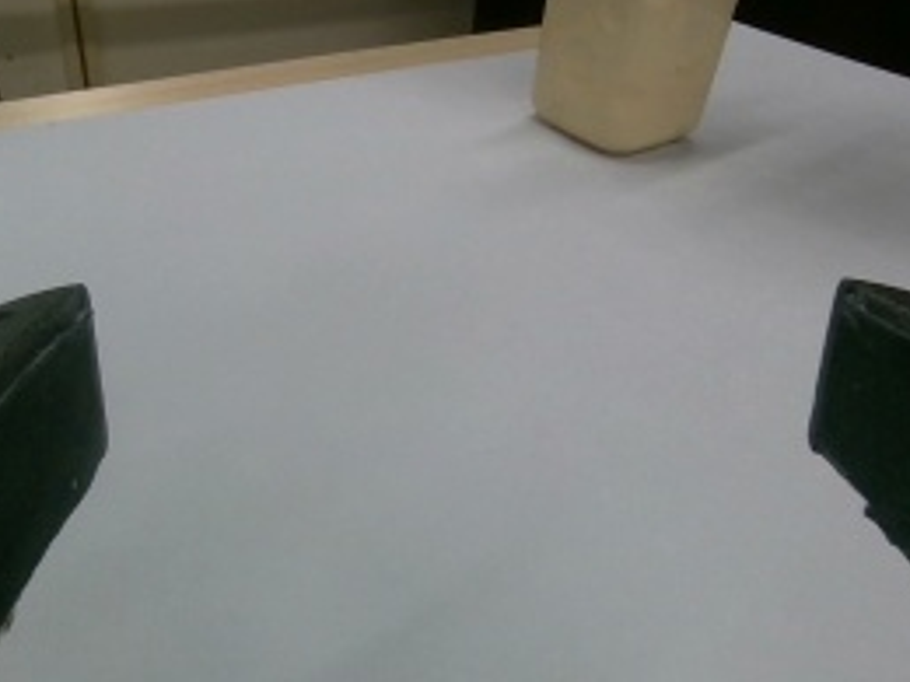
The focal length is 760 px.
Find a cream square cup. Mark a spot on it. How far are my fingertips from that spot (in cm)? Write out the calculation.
Where the fingertips would meet: pixel (447, 314), depth: about 11.4 cm
Cream square cup: pixel (635, 26), depth: about 38.5 cm
Ahead = object depth - fingertip depth = 38.5 - 11.4 = 27.1 cm
Right of the fingertips: about 11.9 cm
Down from the fingertips: about -12.8 cm
Total distance = sqrt(ahead^2 + right^2 + down^2) = sqrt(27.1^2 + 11.9^2 + (-12.8)^2) = 32.2 cm
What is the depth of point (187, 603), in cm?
18.8
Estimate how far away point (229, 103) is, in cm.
45.8
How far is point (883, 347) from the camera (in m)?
0.083
